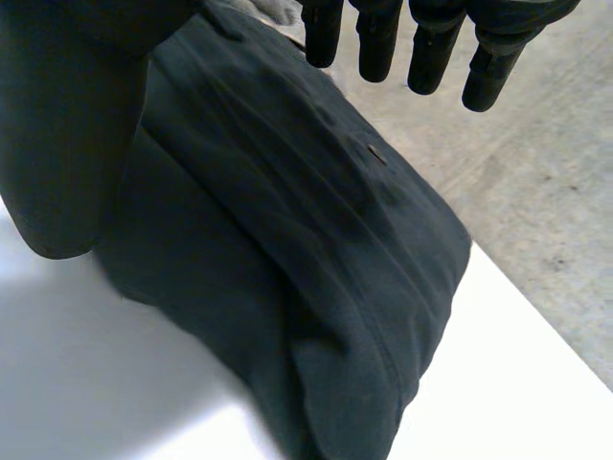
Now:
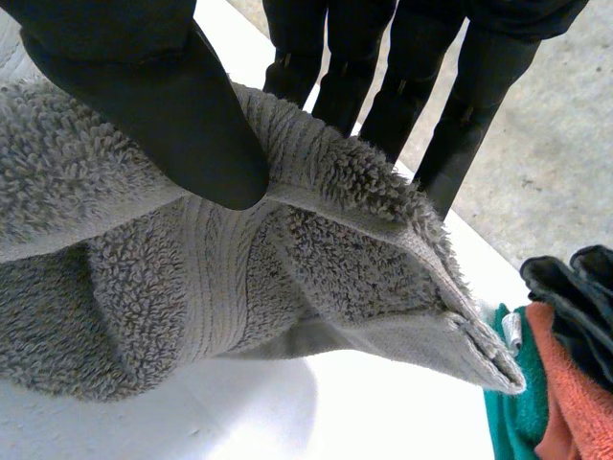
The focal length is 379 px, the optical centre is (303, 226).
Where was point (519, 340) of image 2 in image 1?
out of view
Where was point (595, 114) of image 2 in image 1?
out of view
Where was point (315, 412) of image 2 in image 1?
out of view
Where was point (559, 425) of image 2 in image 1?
out of view
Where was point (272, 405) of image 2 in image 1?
out of view
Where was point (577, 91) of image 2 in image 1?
out of view
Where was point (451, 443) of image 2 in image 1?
out of view
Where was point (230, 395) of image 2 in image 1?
out of view
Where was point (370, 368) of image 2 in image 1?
out of view
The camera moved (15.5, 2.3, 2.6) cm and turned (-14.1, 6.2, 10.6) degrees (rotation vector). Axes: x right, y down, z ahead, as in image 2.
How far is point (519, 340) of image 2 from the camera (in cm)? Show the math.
In image 1: out of view, so can't triangulate
Depth ≈ 31.9 cm
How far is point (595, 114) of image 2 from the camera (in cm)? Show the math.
In image 1: out of view, so can't triangulate
Depth ≈ 50.2 cm
